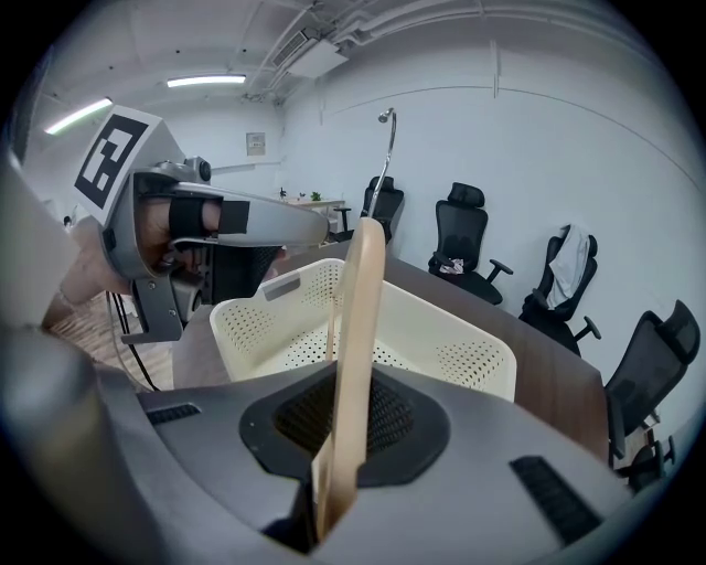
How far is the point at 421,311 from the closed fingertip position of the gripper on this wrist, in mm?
195

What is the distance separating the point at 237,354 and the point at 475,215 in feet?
5.809

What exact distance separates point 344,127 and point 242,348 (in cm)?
297.3

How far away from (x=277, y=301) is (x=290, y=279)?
47 millimetres

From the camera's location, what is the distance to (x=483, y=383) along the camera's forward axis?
18.7 centimetres

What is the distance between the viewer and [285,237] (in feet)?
0.336

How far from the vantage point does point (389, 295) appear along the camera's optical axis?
0.292m

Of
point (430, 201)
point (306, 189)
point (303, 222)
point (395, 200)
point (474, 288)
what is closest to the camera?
point (303, 222)

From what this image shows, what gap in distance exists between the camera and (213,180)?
285.5 cm

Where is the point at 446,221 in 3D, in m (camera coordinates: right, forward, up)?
(0.793, 1.281, 0.511)

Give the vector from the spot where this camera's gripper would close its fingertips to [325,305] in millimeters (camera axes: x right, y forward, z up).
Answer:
(-58, 285, -4)

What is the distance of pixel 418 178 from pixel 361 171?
867mm

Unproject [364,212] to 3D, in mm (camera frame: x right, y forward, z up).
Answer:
(137, 1961, 840)

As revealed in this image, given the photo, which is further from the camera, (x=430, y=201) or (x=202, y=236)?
(x=430, y=201)

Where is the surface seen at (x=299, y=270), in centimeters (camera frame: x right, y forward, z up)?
(-10.1, 30.6, 1.9)

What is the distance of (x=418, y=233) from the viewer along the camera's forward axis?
1817mm

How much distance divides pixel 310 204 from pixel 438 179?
1.498m

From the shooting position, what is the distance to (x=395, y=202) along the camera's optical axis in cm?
176.8

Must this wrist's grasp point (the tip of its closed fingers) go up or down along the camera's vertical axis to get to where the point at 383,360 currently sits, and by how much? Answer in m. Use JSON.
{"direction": "down", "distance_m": 0.105}

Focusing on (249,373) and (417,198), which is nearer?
(249,373)

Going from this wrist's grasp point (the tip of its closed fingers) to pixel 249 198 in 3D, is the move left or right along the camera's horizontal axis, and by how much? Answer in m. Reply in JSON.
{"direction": "left", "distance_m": 0.053}

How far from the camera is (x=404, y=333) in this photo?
0.305m

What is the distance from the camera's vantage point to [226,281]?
0.129 metres

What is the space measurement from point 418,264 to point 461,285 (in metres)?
0.815

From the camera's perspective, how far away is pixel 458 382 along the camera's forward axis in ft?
0.794

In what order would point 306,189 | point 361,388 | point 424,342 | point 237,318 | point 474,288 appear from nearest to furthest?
point 361,388, point 237,318, point 424,342, point 474,288, point 306,189

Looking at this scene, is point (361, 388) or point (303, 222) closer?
point (361, 388)
